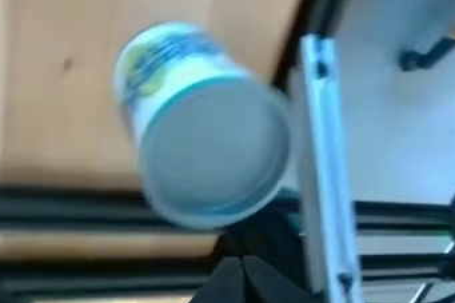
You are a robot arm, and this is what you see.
<question>Would a 3 cm slot accommodate the white-and-teal can at column 206, row 115 widthwise?</question>
<answer>no</answer>
<question>Depth to the white-and-teal can at column 206, row 115, please. In cm, please. Digits only.</question>
<answer>16.5</answer>
<question>How long is the white-and-teal can at column 206, row 115? In cm, please. Digits only.</question>
<answer>10.1</answer>
